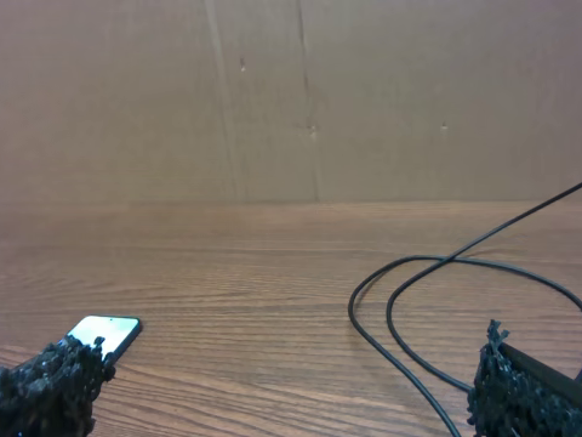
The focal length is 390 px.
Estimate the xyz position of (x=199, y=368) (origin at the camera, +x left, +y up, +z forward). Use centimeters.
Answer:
(8.3, -13.6, 35.7)

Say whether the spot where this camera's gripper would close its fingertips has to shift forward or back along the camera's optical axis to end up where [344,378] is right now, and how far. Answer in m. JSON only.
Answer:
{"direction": "forward", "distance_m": 0.231}

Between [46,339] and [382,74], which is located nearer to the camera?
[46,339]

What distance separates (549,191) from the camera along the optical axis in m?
0.556

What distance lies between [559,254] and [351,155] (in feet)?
1.008

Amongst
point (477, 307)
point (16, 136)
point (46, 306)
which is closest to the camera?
point (477, 307)

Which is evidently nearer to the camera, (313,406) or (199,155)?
(313,406)

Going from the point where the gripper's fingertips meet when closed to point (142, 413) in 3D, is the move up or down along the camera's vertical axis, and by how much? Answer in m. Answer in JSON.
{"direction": "down", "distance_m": 0.125}

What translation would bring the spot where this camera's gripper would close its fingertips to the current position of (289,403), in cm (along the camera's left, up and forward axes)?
(0.1, -11.2, 21.6)

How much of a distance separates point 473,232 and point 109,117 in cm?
63.7

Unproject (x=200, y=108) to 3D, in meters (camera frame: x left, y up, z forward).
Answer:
(0.151, 0.184, 0.658)

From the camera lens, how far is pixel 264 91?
0.615 meters

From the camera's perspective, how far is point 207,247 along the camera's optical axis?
56.9cm

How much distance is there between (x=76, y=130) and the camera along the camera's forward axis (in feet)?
2.459

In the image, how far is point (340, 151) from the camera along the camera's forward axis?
62.0 cm

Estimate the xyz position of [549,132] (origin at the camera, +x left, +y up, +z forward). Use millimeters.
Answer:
(-349, 115, 525)

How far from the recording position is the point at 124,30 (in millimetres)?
638

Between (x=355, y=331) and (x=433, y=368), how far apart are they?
0.256ft

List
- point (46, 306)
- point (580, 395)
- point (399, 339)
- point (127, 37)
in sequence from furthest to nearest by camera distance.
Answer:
point (127, 37) → point (46, 306) → point (399, 339) → point (580, 395)

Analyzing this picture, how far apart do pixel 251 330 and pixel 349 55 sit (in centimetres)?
40.0

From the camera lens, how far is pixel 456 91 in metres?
0.537

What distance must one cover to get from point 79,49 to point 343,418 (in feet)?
2.331

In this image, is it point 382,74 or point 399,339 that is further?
point 382,74

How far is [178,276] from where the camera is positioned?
0.505 m

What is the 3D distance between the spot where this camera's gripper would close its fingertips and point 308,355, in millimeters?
274

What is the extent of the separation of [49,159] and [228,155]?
40.7 cm

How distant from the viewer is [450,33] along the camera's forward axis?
0.510 meters
